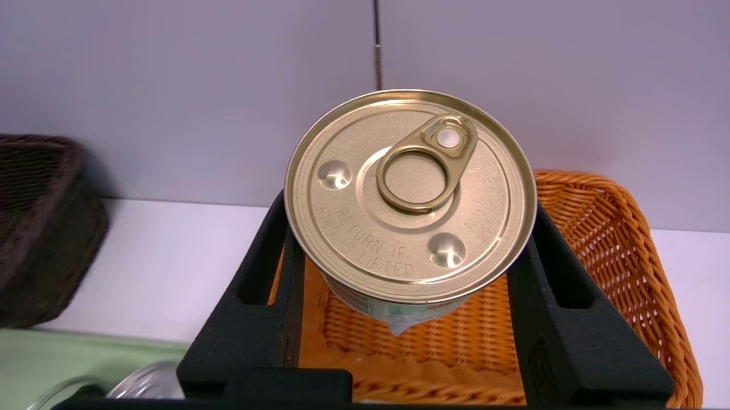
Prompt: What depth would a depth sensor at the camera report for the gold tin lid? Roughly is fine.
Response: It's 10cm away.

Prompt: I'm wondering whether the gold tin lid is less wide than 4.8cm. Return a boolean.
Response: false

Prompt: Could you estimate how far the green tray is from the camera? Roughly is fine.
Response: About 35cm from the camera.

